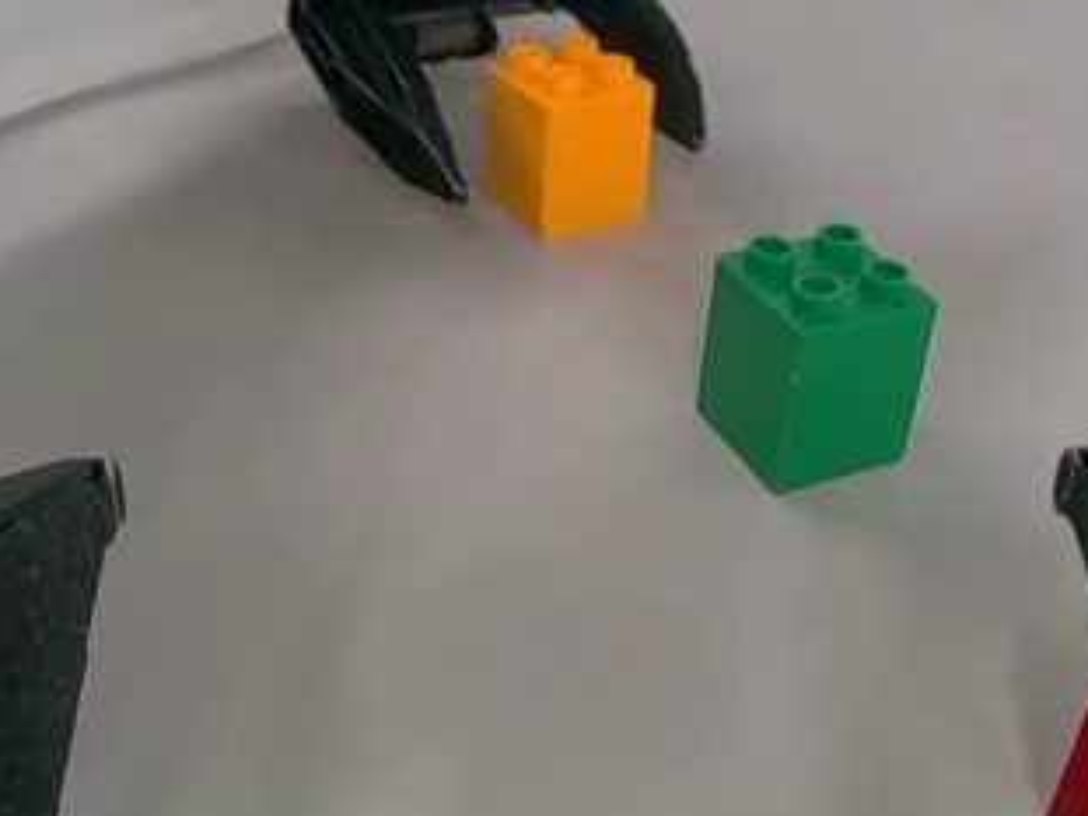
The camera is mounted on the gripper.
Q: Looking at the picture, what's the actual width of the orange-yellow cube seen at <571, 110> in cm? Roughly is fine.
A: 4 centimetres
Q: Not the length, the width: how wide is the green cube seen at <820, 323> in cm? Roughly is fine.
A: 4 centimetres
